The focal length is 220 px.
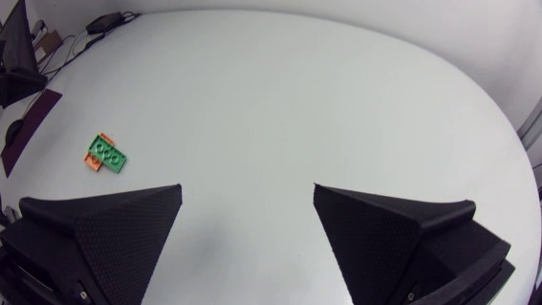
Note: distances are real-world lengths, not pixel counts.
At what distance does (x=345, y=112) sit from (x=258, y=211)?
21.1cm

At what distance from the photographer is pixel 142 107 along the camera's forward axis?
0.370m

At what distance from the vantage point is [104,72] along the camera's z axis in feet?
1.534

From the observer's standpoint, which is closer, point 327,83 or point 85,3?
point 327,83

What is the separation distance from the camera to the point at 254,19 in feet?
1.798

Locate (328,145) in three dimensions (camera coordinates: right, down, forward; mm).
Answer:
(83, -9, 309)

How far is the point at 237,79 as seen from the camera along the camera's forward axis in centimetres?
39.4

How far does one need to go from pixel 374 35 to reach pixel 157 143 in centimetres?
58.7

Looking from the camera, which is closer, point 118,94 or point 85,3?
point 118,94

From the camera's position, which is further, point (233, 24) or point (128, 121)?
point (233, 24)

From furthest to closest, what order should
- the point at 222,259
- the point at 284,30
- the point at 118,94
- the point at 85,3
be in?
1. the point at 85,3
2. the point at 284,30
3. the point at 118,94
4. the point at 222,259

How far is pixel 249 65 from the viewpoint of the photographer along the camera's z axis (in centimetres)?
41.8

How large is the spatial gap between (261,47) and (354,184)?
1.183 ft

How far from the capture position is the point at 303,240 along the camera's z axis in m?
0.241

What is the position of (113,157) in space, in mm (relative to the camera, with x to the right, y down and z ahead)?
(-252, 13, 284)

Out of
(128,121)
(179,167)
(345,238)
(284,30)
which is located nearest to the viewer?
(345,238)

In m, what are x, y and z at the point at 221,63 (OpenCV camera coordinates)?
(-0.104, -0.189, 0.429)

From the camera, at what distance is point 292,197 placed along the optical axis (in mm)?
270

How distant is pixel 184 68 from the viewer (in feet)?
1.408

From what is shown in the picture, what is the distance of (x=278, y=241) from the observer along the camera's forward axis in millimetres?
241

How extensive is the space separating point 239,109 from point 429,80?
438 millimetres

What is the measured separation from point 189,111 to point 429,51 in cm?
68.6

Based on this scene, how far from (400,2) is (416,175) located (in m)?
0.473
